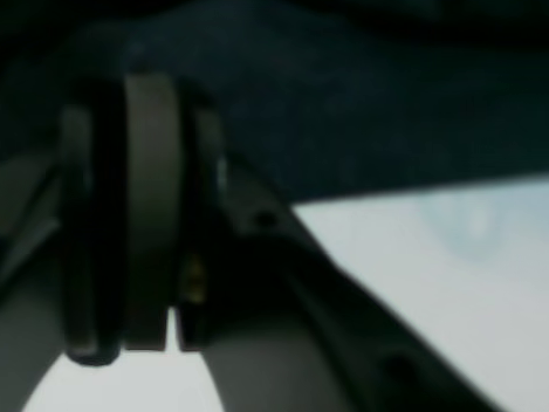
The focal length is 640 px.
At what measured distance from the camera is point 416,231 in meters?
0.175

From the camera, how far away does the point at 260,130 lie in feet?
0.517

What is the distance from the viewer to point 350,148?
0.533 feet

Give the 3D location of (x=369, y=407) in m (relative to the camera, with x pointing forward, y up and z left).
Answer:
(0.063, -0.018, -0.008)

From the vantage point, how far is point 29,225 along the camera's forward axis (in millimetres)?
82

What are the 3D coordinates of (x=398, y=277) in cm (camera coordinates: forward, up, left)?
(17.6, -1.8, -3.0)

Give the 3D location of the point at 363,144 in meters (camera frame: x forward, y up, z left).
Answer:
(0.163, 0.015, -0.020)

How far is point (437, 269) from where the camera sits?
177mm

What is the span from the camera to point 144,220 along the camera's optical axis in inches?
3.73

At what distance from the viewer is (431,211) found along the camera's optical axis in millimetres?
177

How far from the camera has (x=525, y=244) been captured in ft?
0.584

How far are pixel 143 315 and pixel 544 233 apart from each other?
11.7 centimetres

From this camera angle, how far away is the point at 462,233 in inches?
6.96
